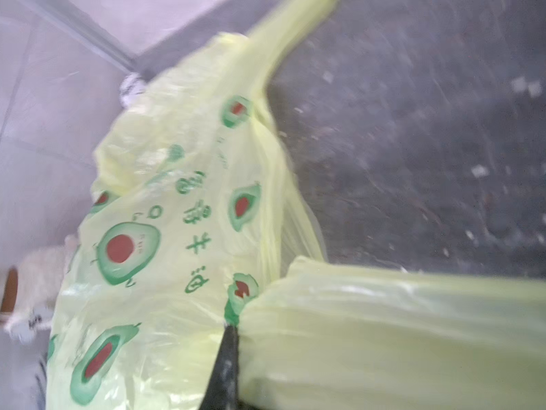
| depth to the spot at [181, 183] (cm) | 23.8 |
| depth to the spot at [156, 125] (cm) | 28.5 |
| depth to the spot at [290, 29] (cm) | 25.8 |
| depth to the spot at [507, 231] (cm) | 15.0 |
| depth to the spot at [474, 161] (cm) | 16.3 |
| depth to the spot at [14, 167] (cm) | 41.6 |
